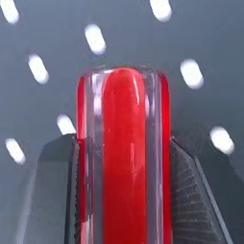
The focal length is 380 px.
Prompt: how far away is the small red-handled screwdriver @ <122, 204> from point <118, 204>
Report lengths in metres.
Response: 0.001 metres.

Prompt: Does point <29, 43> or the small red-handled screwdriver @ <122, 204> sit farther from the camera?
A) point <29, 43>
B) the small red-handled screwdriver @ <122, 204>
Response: A

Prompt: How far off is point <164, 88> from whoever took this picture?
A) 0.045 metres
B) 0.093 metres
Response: B

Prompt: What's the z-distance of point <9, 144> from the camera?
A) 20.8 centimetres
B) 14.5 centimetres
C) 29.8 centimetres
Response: B

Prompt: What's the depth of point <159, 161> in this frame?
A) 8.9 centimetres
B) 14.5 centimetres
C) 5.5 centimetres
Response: A

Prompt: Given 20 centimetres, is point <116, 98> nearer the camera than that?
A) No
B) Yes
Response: B

